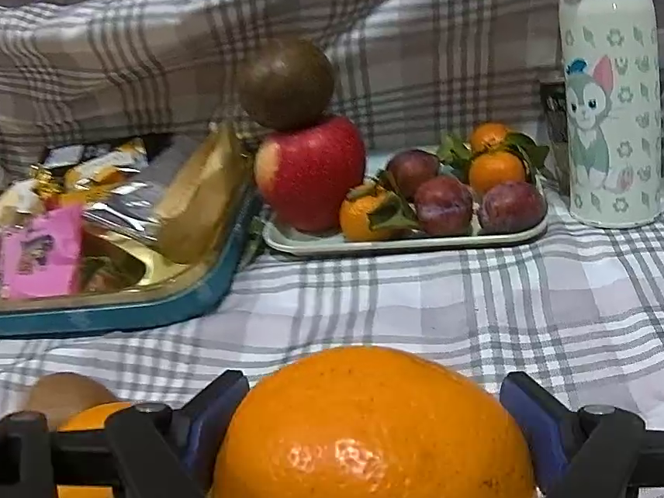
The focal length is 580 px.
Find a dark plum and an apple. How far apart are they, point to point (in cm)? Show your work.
Dark plum: at (441, 202), depth ≈ 35.1 cm
Apple: at (308, 170), depth ≈ 36.5 cm
Difference across the image ≈ 8.6 cm
Depth difference = 36.5 - 35.1 = 1.4 cm
Straight-line distance = √(difference across the image² + depth difference²) = √(8.6² + 1.4²) = 8.7 cm
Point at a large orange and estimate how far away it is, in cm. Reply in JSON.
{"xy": [355, 443], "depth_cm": 9.3}
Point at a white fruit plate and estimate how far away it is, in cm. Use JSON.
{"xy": [278, 236], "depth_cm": 38.8}
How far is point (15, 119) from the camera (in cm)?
47.9
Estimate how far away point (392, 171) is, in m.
0.39
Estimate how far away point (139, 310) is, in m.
0.32
